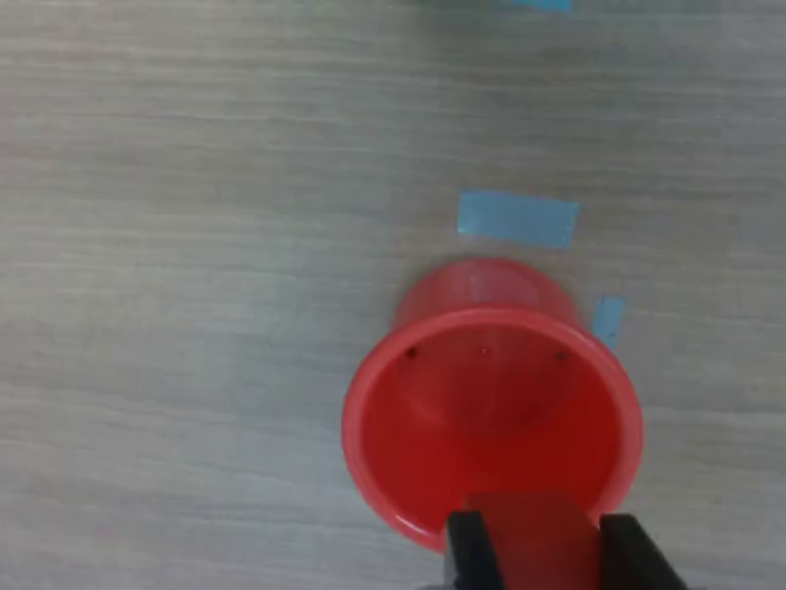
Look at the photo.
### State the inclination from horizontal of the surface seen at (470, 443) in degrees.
84 degrees.

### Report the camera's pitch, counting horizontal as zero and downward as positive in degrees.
67 degrees.

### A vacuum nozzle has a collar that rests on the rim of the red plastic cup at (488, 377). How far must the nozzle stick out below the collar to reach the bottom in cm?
7 cm.

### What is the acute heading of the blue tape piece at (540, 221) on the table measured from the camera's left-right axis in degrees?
8 degrees.

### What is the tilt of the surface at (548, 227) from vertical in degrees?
89 degrees.

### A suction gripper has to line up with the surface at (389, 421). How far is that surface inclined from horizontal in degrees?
86 degrees.

